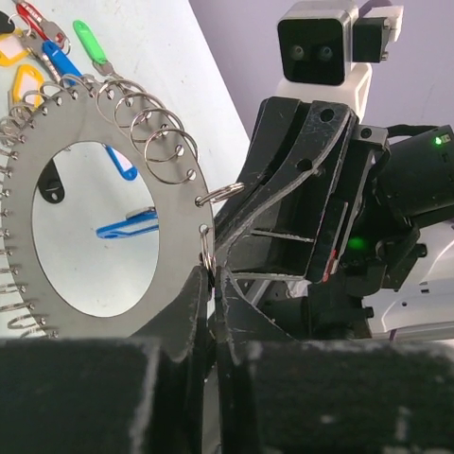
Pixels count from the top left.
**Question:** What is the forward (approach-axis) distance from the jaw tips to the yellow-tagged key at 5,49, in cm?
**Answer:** Estimated 22.5 cm.

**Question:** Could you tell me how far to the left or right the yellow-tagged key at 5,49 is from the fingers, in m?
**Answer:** Something like 0.170 m left.

